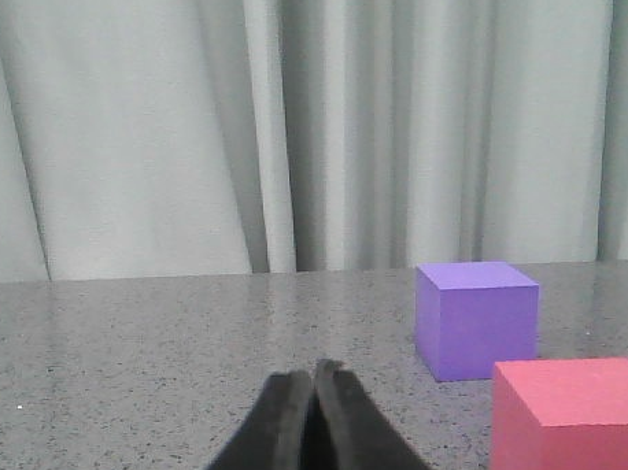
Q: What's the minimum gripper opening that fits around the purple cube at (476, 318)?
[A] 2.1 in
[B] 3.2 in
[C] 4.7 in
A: [B]
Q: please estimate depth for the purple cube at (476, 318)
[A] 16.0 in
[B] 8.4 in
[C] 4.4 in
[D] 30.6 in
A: [A]
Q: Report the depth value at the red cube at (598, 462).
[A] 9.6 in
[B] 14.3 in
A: [A]
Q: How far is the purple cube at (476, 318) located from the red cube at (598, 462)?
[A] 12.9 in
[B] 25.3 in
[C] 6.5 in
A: [C]
